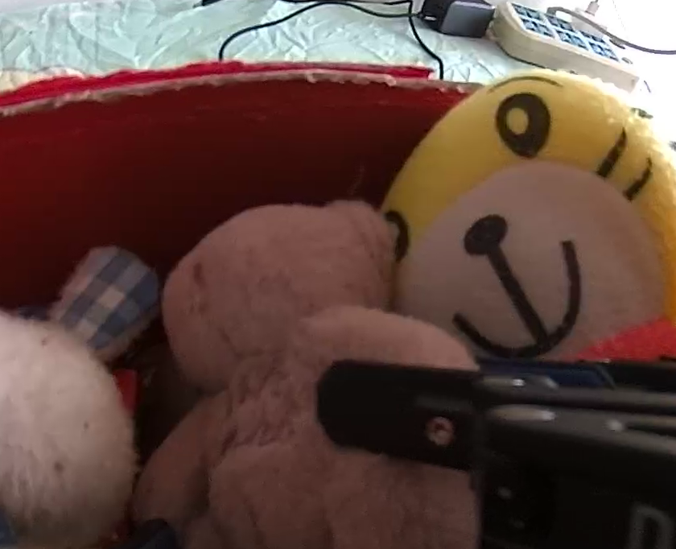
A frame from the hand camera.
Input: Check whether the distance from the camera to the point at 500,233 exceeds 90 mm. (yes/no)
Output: yes
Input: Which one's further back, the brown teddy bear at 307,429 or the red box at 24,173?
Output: the red box
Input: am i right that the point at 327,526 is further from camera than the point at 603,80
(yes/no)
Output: no
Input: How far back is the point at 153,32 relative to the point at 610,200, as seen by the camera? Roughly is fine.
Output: 321 mm
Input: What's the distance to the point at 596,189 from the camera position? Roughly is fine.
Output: 141 mm
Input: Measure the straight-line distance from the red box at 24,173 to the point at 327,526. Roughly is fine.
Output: 136 mm
